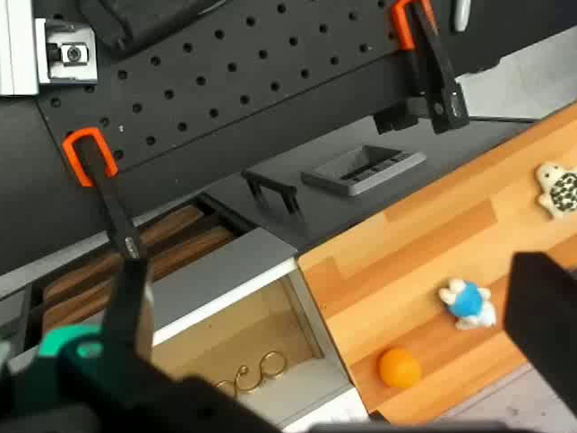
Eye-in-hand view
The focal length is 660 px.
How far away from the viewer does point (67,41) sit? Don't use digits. four hundred thirty-two millimetres
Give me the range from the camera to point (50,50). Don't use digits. four hundred twenty-nine millimetres
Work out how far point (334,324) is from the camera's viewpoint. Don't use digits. seven hundred forty-two millimetres
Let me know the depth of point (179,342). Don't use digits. seven hundred sixty-one millimetres
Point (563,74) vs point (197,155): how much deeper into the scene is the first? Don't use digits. nine hundred thirty-nine millimetres
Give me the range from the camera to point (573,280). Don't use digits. one hundred forty-seven millimetres
